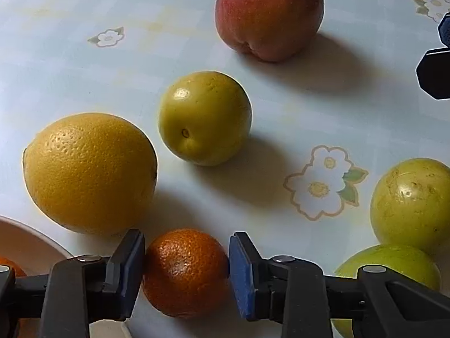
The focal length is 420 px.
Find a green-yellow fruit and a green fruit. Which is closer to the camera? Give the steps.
Green-yellow fruit: at (206, 109), depth ≈ 19.1 cm
Green fruit: at (420, 206), depth ≈ 15.2 cm
Compare the depths: 15.2 < 19.1
Closer to the camera: green fruit
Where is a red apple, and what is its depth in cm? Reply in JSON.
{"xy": [268, 11], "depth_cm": 22.7}
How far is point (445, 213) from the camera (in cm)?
14.7
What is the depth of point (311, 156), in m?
0.218
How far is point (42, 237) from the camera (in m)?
0.170
